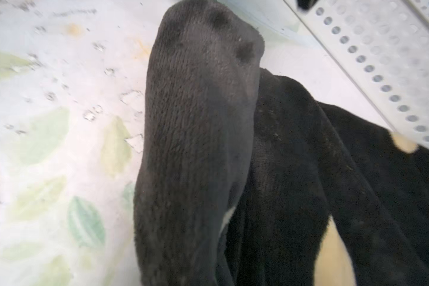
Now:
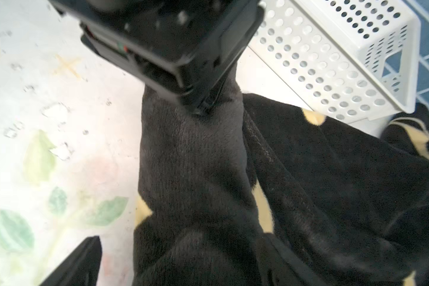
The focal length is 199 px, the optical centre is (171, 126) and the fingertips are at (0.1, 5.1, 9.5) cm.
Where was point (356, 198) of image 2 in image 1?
out of view
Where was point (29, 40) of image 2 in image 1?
[112, 21]
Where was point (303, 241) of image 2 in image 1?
out of view
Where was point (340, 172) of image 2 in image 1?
out of view
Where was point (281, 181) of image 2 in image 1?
[374, 214]
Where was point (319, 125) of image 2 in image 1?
[409, 153]
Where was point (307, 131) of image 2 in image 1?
[396, 158]
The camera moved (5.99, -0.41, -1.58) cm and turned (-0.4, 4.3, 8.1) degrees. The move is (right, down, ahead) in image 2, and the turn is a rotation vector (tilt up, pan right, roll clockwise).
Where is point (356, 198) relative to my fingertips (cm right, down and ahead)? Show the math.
Match in image 1: out of view, so can't triangulate
Depth ≈ 23.7 cm
Right of the camera ≈ 22.1 cm
Down from the camera ≈ 7.9 cm
Offset = (right, down, depth) - fingertips = (22.1, 7.9, 23.7) - (0.1, 5.1, 9.5) = (22.0, 2.8, 14.2) cm
Between the fingers? no
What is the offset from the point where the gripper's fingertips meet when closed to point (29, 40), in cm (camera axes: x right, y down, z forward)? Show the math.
Match in image 1: (112, 21)
Lens distortion: small
Without the rotation = (112, 21) rotated by (0.4, -4.3, -8.1) degrees = (80, 27)
Shift in x = 80 - 29 = 51 px
Pixels from centre = 80 - 171 = -91 px
Depth = (focal length · move right - pixels from centre · move ahead) / shift = (199 · 5.99 - (-91) · (-1.58)) / 51 = (1192.01 - 143.78) / 51 = 1048.23 / 51 = 20.6 cm
Right of the camera ≈ -14.8 cm
Down from the camera ≈ -8.4 cm
Offset = (right, down, depth) - fingertips = (-14.8, -8.4, 20.6) - (0.1, 5.1, 9.5) = (-14.9, -13.5, 11.1) cm
Between the fingers? no
